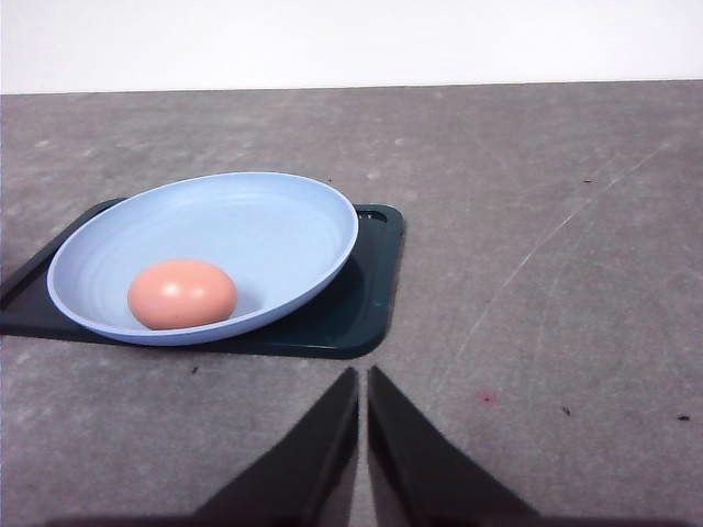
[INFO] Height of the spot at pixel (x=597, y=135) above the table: 0.0 centimeters
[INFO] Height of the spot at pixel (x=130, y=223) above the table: 2.0 centimeters
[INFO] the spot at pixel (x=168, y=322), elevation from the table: 2.7 centimeters
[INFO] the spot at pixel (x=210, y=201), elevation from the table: 1.7 centimeters
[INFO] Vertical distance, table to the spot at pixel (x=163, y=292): 4.1 centimeters
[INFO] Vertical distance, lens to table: 20.5 centimeters
